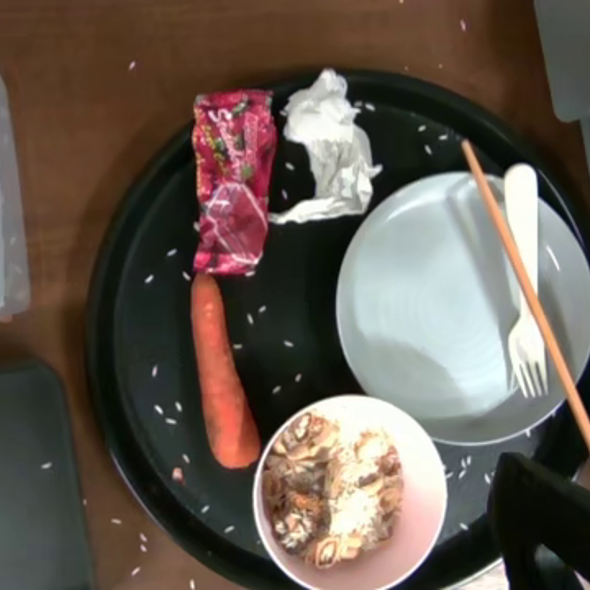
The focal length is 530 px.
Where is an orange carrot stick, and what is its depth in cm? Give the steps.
Pixel: (223, 369)
Endpoints: (192, 280), (241, 467)
Size in the image = sqrt((241 - 192)**2 + (467 - 280)**2) = 193 px
Actual size ~ 12.4 cm
Depth = focal length * actual size / size in the image = 530 * 12.4 / 193 = 34.1 cm
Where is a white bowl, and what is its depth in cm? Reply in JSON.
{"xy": [420, 494], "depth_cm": 34.3}
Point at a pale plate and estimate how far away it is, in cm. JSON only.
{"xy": [433, 312], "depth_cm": 38.0}
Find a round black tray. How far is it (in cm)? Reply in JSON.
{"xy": [130, 330], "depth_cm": 36.0}
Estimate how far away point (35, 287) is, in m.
0.360
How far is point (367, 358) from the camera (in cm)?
37.2
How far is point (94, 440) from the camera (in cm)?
35.8
